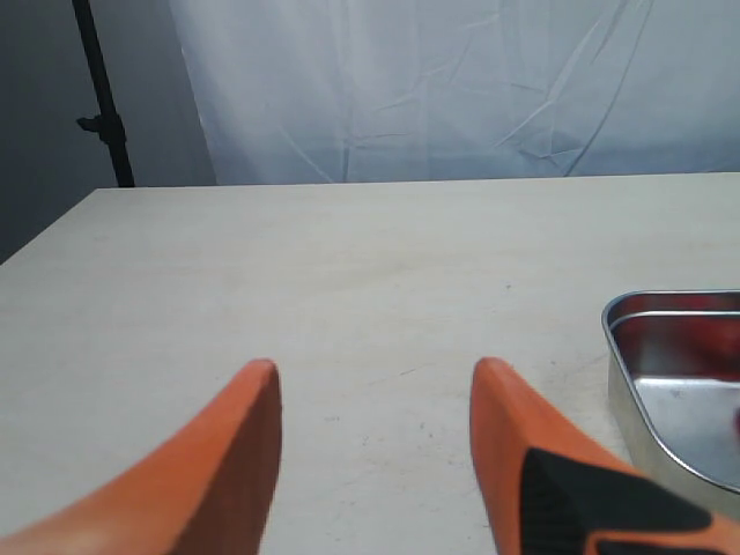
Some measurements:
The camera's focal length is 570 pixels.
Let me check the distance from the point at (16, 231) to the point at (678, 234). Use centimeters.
93.8 centimetres
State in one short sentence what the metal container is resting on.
The metal container is on the pale tabletop.
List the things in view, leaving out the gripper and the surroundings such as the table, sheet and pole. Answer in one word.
container
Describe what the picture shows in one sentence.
Two orange gripper fingers reach over a mostly empty pale table with a shiny metal container at the right edge, and a plastic sheet and a black pole stand behind it.
